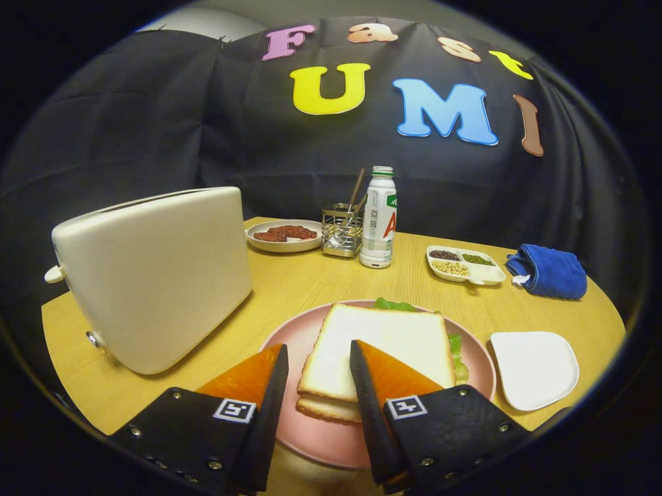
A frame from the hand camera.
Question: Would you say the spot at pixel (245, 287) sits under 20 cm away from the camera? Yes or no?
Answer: No.

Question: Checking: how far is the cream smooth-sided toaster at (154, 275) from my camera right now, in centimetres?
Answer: I'd say 14.6 cm.

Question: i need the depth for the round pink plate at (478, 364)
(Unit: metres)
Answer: 0.156 m or so.

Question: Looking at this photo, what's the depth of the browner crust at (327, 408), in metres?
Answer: About 0.117 m from the camera.

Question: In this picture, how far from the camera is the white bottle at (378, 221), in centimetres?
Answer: About 38.7 cm.

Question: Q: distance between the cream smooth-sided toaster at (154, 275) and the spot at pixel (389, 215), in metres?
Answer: roughly 0.356 m

